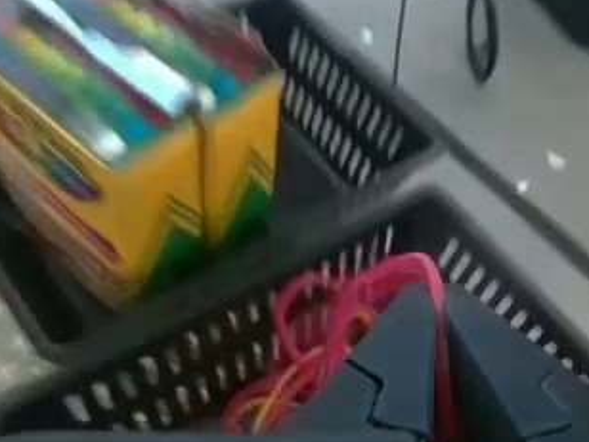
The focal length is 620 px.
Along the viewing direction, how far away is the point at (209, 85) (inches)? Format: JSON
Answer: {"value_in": 6.7}
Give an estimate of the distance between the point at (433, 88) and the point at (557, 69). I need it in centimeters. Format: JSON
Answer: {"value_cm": 51.9}
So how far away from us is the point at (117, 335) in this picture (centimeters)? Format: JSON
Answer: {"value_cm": 17.6}
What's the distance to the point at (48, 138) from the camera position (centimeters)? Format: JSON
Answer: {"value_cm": 16.8}
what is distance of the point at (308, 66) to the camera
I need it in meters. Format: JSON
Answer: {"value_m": 0.275}
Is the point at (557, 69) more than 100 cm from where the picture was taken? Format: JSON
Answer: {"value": true}
